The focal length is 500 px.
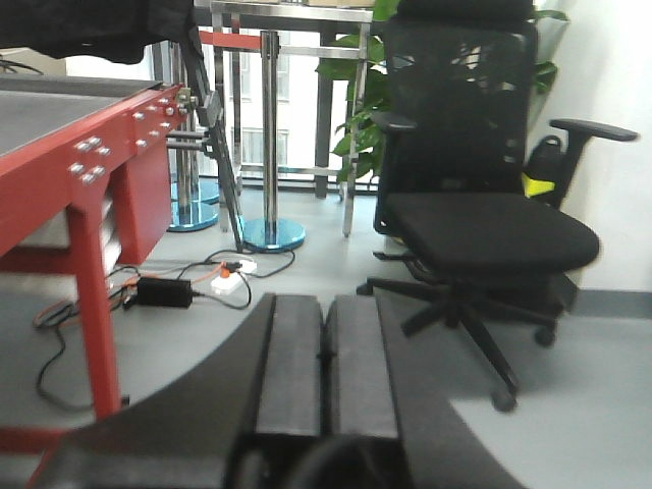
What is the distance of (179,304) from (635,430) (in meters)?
1.397

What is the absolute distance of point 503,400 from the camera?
134.9 cm

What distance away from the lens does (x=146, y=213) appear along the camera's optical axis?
119.0 centimetres

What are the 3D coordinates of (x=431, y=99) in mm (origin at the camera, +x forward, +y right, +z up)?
(1529, 355, 373)

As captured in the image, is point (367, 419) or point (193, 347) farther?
point (193, 347)

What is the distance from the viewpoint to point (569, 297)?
6.019ft

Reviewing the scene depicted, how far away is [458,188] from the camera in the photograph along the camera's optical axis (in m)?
1.649

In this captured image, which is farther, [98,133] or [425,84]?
[425,84]

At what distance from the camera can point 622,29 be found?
1593mm

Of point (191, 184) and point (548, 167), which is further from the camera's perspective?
point (191, 184)

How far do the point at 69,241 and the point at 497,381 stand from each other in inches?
47.15

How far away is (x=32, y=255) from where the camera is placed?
0.884m

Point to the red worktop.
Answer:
(62,122)

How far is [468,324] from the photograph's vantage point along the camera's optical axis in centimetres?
155.7

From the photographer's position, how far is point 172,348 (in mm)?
1526

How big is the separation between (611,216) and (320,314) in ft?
6.116

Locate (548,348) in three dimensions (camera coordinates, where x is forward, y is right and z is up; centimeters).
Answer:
(161.3, 74.6, -40.4)

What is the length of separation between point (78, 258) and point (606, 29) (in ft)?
5.686
